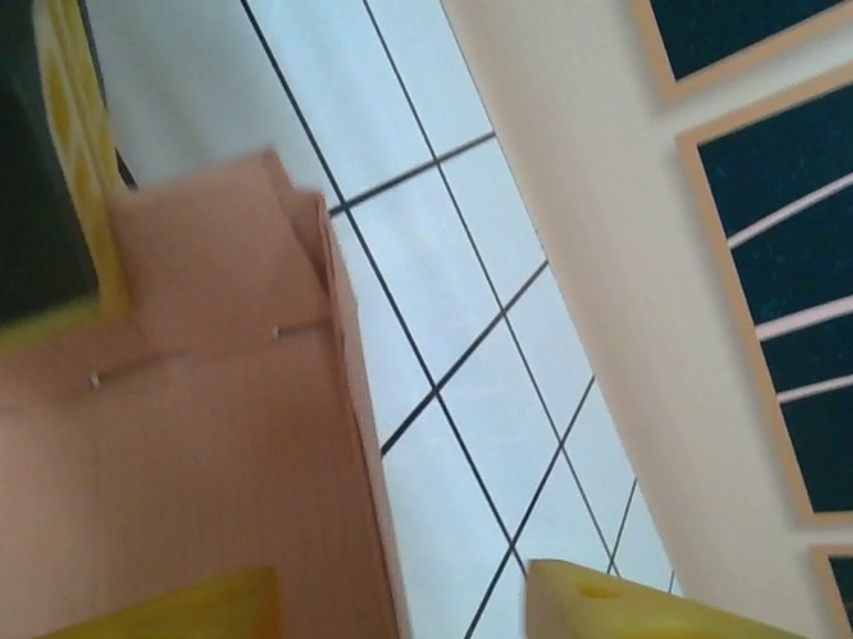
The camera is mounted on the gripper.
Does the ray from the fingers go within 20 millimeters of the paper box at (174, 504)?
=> No
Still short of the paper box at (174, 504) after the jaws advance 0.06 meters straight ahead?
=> No
